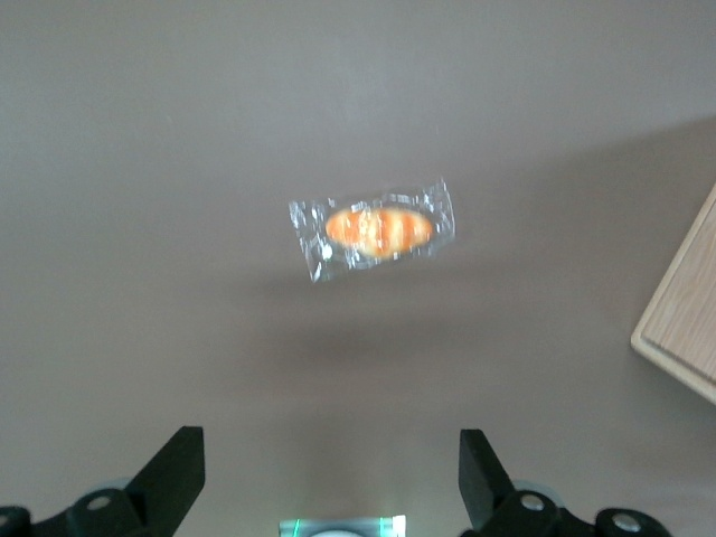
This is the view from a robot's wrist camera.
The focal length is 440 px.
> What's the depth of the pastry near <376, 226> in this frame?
The distance between the lens and the pastry near <376, 226> is 0.537 m.
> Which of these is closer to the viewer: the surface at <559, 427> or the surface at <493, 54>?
Between the surface at <559, 427> and the surface at <493, 54>, the lens is nearest to the surface at <493, 54>.
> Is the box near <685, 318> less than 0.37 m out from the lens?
No
